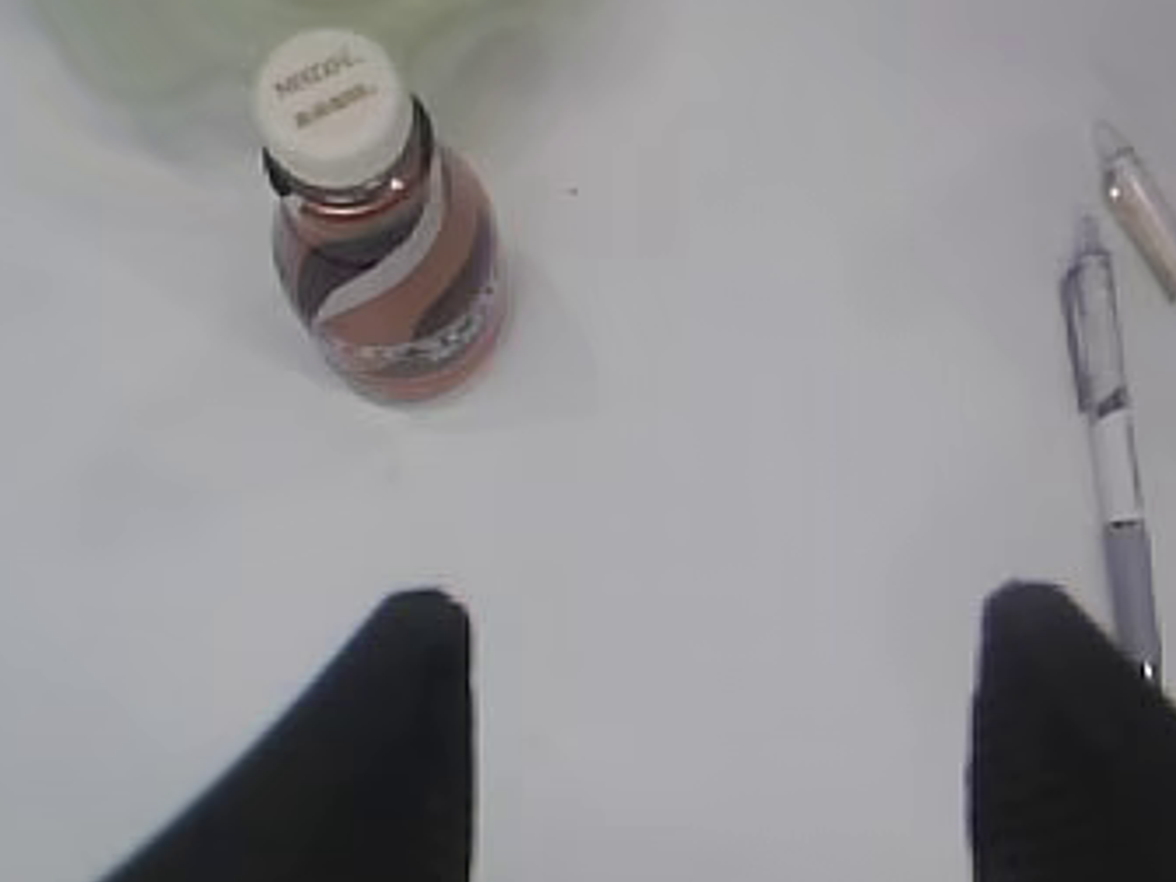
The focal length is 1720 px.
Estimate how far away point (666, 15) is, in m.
0.555
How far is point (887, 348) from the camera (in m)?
0.521
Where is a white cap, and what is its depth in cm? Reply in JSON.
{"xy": [334, 113], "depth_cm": 36.1}
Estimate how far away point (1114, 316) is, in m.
0.520
